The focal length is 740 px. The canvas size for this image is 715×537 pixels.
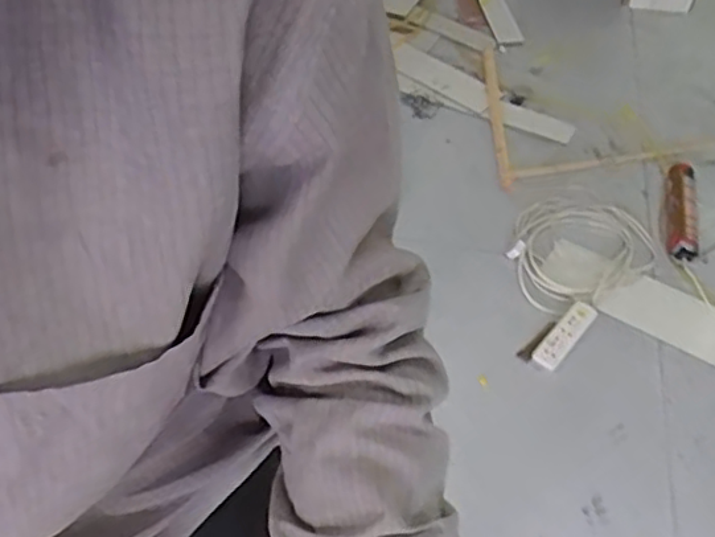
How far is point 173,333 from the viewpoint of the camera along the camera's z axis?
0.827 ft

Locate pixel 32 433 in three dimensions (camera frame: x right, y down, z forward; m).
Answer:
(-0.105, 0.053, 0.240)

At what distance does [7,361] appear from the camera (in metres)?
0.227

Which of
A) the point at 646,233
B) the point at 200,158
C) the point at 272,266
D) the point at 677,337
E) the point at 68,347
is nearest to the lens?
the point at 200,158

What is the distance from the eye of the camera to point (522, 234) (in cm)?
178.3

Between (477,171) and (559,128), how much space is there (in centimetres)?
27.4

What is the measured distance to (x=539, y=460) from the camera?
1.449 metres

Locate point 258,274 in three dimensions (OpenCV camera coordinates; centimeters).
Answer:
(-3.6, 0.2, 27.0)

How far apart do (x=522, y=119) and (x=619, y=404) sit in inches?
37.66

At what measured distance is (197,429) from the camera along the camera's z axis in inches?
16.06

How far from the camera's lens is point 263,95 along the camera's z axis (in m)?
0.222

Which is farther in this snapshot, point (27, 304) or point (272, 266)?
point (272, 266)

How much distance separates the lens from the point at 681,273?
68.61 inches

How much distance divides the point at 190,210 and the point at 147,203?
14mm

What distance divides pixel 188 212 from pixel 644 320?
1.648 metres

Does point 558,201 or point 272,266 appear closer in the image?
point 272,266

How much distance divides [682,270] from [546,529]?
2.405 feet

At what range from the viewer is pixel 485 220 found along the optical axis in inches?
72.77

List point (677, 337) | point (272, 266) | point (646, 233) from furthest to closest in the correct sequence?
point (646, 233) → point (677, 337) → point (272, 266)

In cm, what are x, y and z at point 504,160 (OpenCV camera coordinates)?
(39.6, -29.1, 200.9)

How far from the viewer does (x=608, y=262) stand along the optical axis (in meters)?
1.744

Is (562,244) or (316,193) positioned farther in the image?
(562,244)

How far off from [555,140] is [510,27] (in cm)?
52.1
